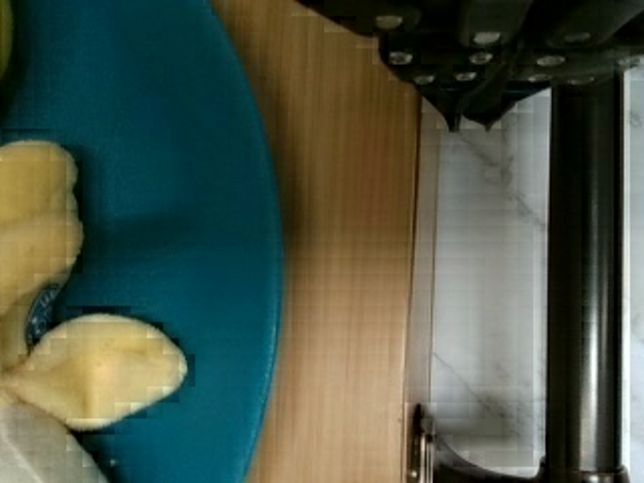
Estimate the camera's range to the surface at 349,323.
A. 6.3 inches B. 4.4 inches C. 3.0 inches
A

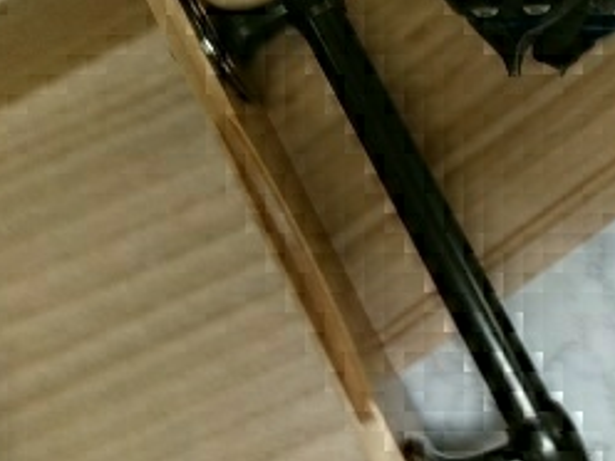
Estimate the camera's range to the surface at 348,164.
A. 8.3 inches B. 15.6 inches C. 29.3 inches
B

